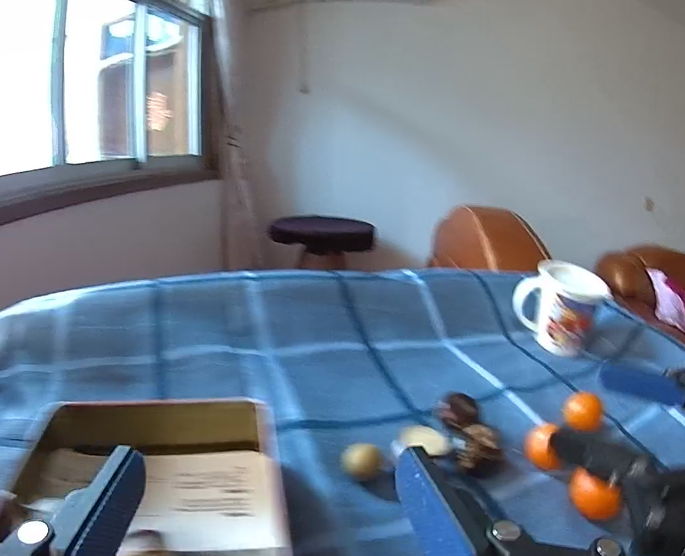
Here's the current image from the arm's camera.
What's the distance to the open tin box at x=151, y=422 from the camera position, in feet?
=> Roughly 0.7 ft.
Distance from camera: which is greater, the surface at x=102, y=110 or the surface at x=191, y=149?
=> The surface at x=191, y=149.
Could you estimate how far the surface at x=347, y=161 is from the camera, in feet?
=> Roughly 8.1 ft.
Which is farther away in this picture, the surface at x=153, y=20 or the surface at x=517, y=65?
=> The surface at x=517, y=65.
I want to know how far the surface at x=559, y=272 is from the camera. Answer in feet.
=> Roughly 1.6 ft.
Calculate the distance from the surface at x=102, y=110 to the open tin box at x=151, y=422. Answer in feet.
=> Roughly 5.4 ft.
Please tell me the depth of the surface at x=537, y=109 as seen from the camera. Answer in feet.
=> Roughly 7.2 ft.
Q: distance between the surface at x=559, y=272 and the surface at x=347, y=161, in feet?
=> Roughly 7.1 ft.
